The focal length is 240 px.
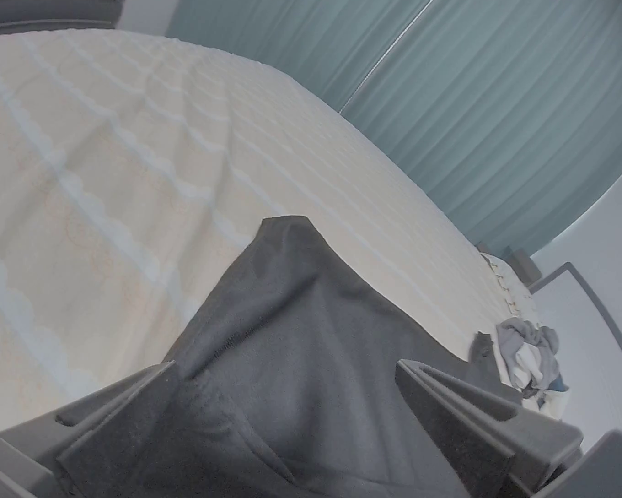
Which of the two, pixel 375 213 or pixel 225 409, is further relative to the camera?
pixel 375 213

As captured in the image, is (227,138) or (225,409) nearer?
(225,409)

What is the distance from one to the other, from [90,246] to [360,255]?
27.4cm

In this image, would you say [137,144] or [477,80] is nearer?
[137,144]

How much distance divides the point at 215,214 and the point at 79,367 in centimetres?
14.5

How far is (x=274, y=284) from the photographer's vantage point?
162mm

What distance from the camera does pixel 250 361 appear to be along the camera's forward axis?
0.406ft

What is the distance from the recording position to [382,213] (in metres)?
0.459

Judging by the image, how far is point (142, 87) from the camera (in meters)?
0.235

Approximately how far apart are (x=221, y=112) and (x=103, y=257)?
28.9cm

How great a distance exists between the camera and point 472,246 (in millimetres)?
1227

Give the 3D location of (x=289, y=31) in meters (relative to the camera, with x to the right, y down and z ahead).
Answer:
(-0.101, -1.387, 1.185)

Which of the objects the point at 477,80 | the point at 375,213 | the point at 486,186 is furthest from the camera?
the point at 486,186

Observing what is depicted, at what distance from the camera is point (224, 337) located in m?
0.121

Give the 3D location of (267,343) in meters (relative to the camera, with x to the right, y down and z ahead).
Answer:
(-0.026, 0.059, 0.140)

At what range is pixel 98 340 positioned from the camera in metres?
0.086

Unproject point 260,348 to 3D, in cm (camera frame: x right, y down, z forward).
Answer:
(-2.9, 6.0, 13.4)

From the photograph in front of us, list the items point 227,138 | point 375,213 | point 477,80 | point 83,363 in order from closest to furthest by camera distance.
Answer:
point 83,363
point 227,138
point 375,213
point 477,80

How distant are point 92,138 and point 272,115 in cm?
36.1

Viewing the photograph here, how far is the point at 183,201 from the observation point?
173mm

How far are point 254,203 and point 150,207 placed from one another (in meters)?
0.101

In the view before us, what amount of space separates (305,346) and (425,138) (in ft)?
5.120

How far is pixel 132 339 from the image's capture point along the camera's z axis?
0.098 metres
